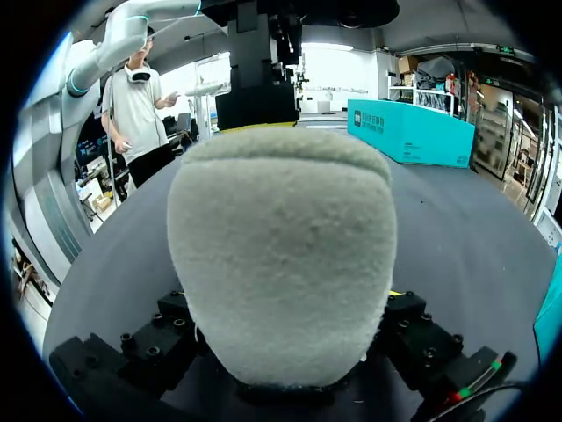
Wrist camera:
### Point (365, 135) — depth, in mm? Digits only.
498

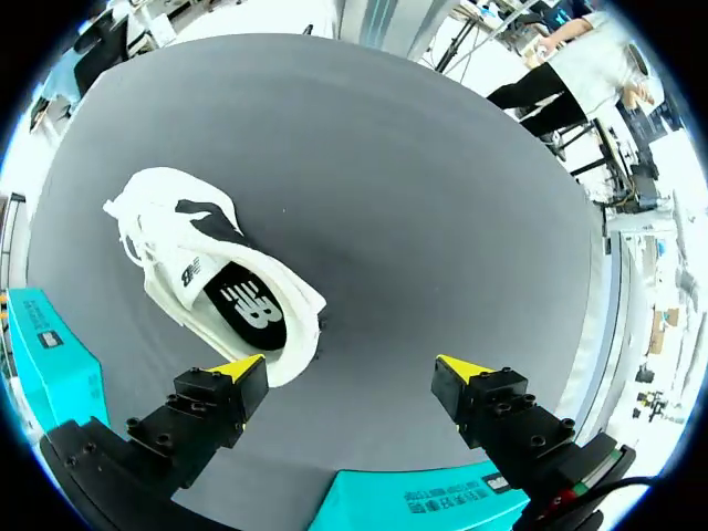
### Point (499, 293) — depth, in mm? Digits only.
282

